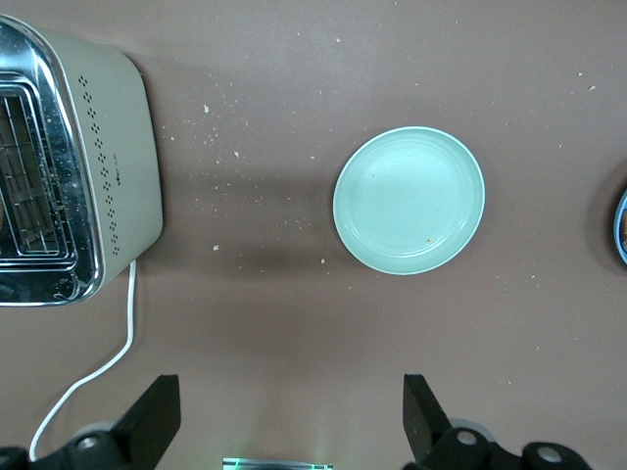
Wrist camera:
<question>Tell me if the point at <407, 30> is beyond 8 inches from the camera.
(A) Yes
(B) No</question>
<answer>(A)</answer>
<question>In this picture, how far from the camera is the point at <520, 218>?
(A) 4.3 inches
(B) 20.8 inches
(C) 2.0 inches
(D) 9.5 inches</question>
<answer>(B)</answer>
<question>What's the z-distance of the point at <264, 94> from the camera?
(A) 4.1 inches
(B) 39.4 inches
(C) 18.5 inches
(D) 8.7 inches</question>
<answer>(C)</answer>
<question>Estimate the camera's range to the point at <483, 28>.
(A) 10.1 inches
(B) 17.7 inches</question>
<answer>(B)</answer>
<question>Tell me how far into the scene the point at <432, 148> sits, measured from the camera.
(A) 33.1 inches
(B) 98.6 inches
(C) 19.2 inches
(D) 57.1 inches</question>
<answer>(C)</answer>
